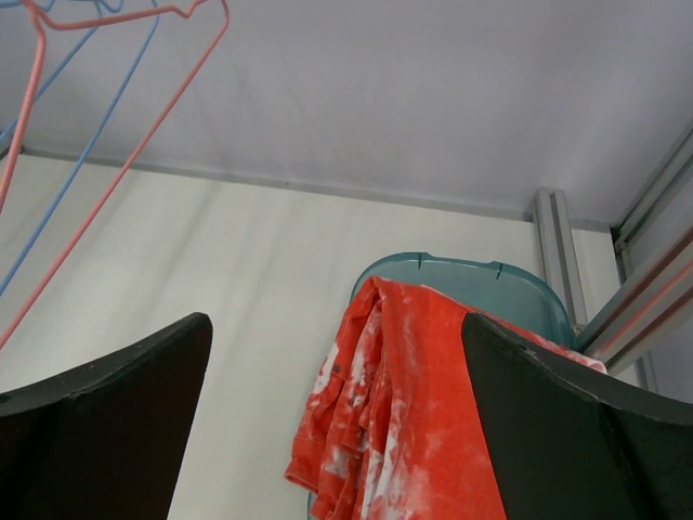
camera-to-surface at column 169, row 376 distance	4.4 in
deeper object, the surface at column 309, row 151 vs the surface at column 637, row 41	The surface at column 309, row 151
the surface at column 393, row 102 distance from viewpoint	23.5 in
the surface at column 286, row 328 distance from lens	22.8 in
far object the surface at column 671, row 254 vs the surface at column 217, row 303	The surface at column 217, row 303
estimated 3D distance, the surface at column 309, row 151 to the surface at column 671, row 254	20.6 in
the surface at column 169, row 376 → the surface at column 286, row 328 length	18.6 in
